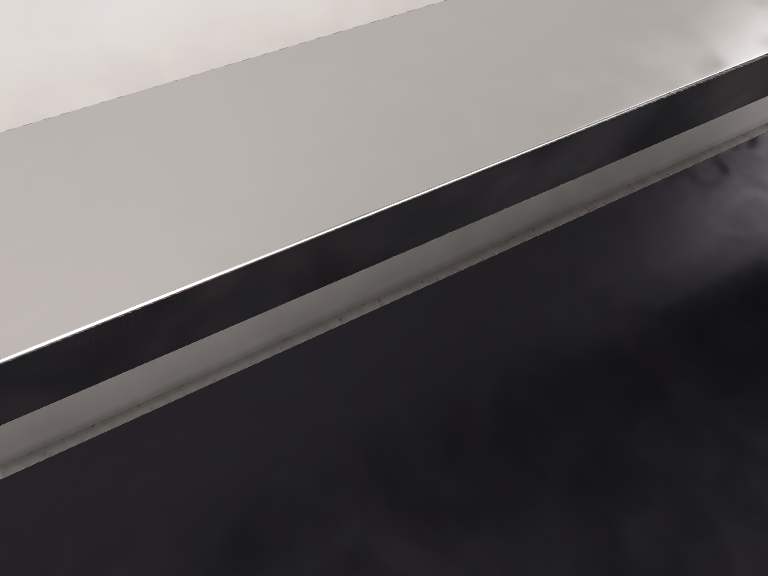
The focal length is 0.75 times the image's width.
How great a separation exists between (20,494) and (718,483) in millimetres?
675

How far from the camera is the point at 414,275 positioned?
1.881 metres

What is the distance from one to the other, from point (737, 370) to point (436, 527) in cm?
37.4

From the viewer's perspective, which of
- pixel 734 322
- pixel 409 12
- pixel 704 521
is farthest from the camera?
pixel 734 322

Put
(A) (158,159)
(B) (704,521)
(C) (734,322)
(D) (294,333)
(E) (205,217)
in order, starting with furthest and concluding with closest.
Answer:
(D) (294,333), (C) (734,322), (B) (704,521), (A) (158,159), (E) (205,217)

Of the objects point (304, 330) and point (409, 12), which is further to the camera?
point (304, 330)

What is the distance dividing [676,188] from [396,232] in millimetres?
658

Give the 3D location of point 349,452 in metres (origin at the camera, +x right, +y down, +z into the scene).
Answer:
(-0.035, 0.165, 0.585)

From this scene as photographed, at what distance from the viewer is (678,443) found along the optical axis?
58.8cm

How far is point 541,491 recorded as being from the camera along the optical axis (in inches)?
22.06

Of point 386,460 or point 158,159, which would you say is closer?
point 158,159

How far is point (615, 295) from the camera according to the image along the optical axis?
697 mm

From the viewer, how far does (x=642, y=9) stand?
1.243 ft

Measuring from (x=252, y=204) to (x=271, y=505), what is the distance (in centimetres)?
37.4

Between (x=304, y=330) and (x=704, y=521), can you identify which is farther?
(x=304, y=330)

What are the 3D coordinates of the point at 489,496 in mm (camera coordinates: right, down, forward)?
(101, 200, 558)

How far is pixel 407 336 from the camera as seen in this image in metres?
0.666

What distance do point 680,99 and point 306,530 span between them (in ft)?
1.512

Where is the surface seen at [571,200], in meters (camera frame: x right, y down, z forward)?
(0.655, -0.305, 2.034)

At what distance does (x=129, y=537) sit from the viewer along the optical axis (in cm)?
53.8

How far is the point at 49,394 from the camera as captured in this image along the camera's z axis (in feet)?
0.830

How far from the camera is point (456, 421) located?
60.4cm

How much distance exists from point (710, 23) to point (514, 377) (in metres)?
0.380
